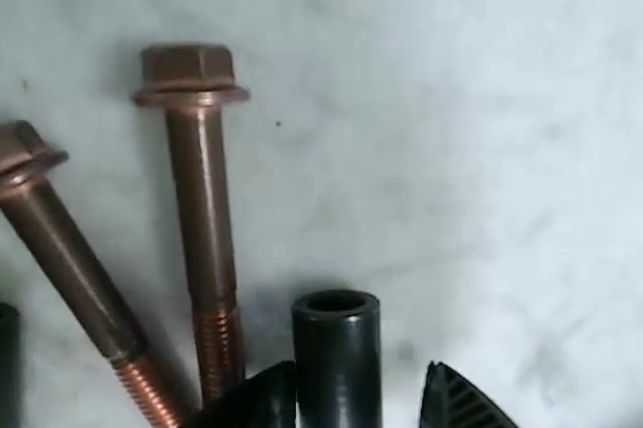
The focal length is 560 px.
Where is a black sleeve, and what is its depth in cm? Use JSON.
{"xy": [340, 362], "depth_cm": 11.0}
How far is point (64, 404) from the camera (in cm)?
12.0
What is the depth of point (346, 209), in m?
0.112
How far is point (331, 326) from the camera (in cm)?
10.8
